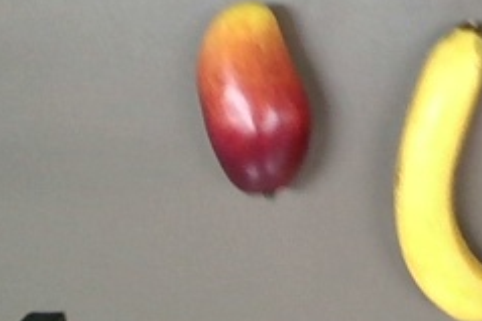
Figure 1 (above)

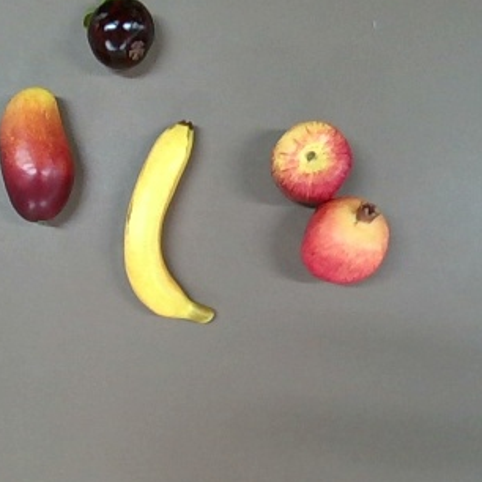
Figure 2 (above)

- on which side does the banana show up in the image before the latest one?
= right
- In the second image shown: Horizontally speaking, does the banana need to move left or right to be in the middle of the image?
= right
